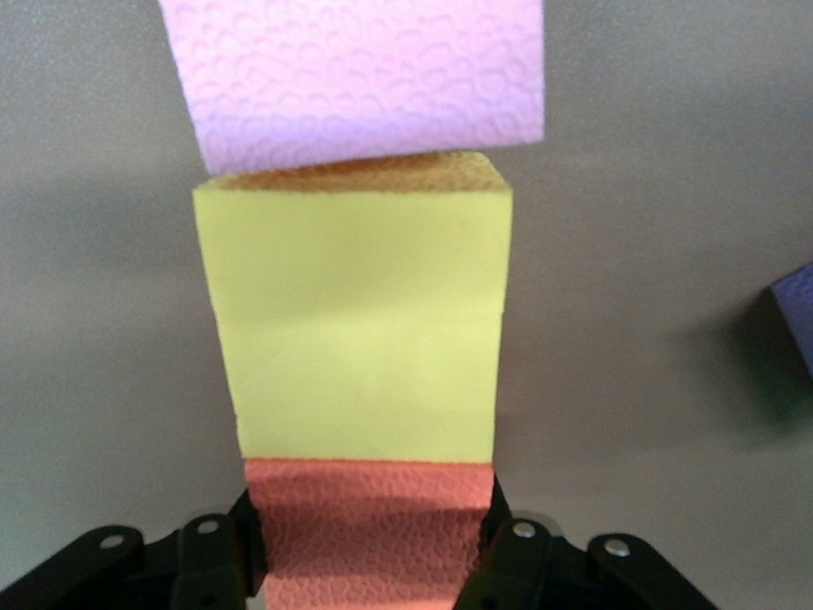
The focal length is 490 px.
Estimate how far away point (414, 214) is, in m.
0.089
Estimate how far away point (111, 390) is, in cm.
17.9
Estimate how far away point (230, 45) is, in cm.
7.6
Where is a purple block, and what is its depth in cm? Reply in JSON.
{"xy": [794, 289], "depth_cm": 14.7}
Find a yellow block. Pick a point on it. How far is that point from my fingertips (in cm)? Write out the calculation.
Where the fingertips would meet: pixel (379, 496), depth ≈ 16.4 cm
Yellow block: pixel (357, 273), depth ≈ 9.4 cm
Forward = object depth − fingertip depth = 9.4 − 16.4 = -7.0 cm
Right of the fingertips ≈ 0.0 cm
Down from the fingertips ≈ -6.9 cm
Straight-line distance = √(forward² + right² + down²) = √((-7.0)² + 0.0² + (-6.9)²) = 9.8 cm
